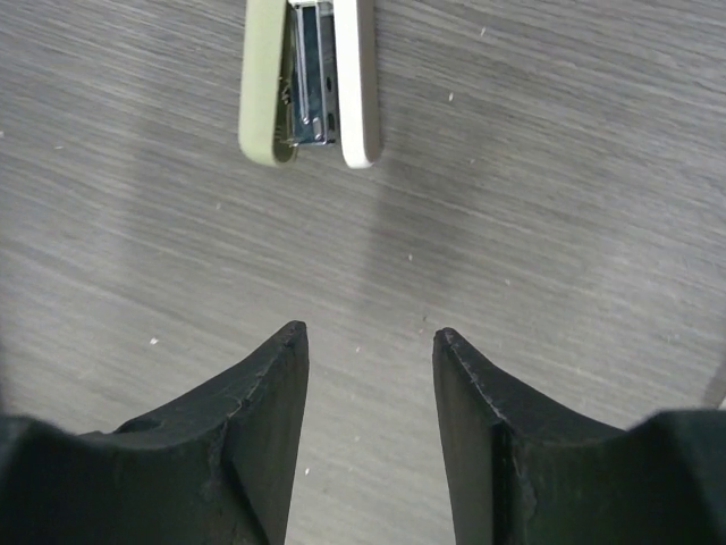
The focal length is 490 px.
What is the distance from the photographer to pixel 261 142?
199 millimetres

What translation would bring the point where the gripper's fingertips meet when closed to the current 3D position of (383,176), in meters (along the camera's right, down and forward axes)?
(0.008, -0.062, 0.068)

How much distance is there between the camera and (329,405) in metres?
0.251

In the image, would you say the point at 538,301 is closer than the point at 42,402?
Yes

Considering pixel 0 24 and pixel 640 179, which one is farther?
pixel 0 24

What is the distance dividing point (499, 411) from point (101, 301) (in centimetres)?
25.2

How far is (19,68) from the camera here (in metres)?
0.250

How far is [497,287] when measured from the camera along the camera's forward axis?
8.51 inches

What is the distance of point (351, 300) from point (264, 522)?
14.8 cm

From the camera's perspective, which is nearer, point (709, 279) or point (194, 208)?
point (709, 279)

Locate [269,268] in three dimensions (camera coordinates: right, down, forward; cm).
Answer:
(-4.5, -0.2, 24.1)

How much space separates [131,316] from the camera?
26.8cm

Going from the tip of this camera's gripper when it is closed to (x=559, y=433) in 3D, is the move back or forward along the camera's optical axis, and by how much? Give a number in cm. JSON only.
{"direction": "back", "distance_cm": 8.0}

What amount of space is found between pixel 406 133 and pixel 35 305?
9.08 inches

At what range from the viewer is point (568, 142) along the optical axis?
0.643 ft

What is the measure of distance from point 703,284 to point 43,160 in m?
0.318

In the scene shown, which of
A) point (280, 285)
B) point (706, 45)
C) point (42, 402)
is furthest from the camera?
point (42, 402)

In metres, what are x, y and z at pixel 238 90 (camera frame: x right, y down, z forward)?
(-0.056, -0.083, 0.225)

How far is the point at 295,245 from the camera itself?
23.5 cm

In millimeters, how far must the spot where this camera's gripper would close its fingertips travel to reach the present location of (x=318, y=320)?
95

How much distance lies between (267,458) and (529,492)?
5.5 centimetres

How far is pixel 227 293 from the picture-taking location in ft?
0.821

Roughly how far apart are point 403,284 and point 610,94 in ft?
0.377

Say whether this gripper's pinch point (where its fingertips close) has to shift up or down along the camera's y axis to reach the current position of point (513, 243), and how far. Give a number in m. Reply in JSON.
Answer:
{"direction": "up", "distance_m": 0.032}

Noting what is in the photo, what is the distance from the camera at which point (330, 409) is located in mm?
251

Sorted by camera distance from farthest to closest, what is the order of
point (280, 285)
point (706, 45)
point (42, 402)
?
point (42, 402), point (280, 285), point (706, 45)

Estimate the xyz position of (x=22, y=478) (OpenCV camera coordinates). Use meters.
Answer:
(-0.024, 0.015, 0.035)
